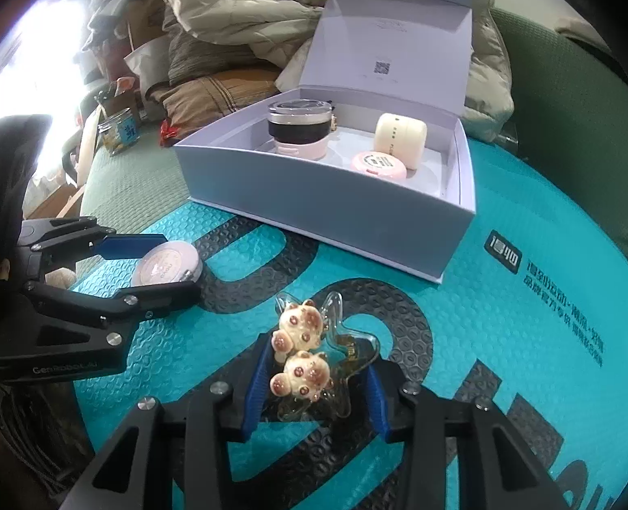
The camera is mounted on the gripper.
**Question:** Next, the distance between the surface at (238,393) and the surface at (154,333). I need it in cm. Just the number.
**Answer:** 9.2

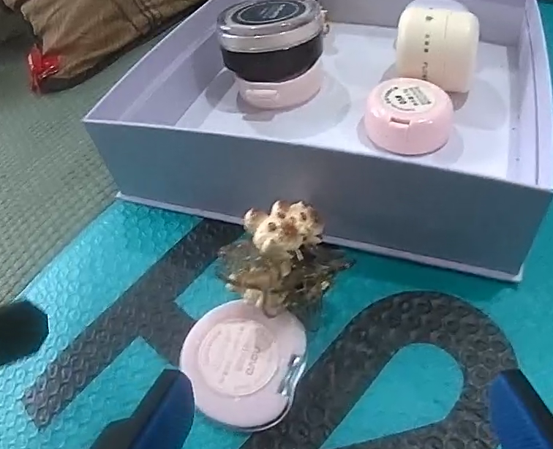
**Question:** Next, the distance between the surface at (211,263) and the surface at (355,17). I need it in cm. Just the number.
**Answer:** 23.9

